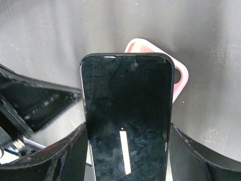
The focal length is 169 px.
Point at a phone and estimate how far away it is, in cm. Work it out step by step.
Position in the image: (126, 125)
Opposite edges: (86, 125), (170, 126)
Size in the image = √((170 − 86)² + (126 − 125)²) = 84 px
Physical size ≈ 6.9 cm
Depth = focal length × physical size / size in the image = 169 × 6.9 / 84 = 13.9 cm
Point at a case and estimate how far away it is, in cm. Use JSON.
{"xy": [180, 82], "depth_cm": 17.2}
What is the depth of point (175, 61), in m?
0.170
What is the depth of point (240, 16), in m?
0.134
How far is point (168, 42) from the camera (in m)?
0.170
